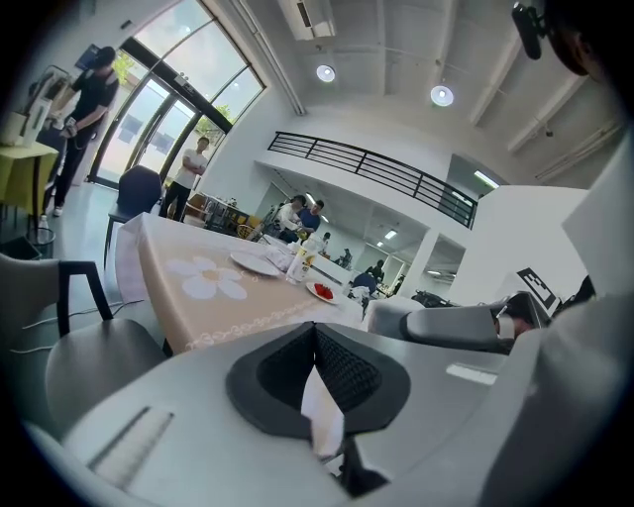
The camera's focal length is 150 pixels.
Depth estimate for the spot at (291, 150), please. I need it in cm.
402.6 centimeters

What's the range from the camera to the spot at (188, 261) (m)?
0.272 meters

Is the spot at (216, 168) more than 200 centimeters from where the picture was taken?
yep

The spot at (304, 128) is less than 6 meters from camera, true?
yep

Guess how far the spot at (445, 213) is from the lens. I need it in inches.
110.6 inches

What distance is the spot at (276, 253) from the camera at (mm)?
637 millimeters

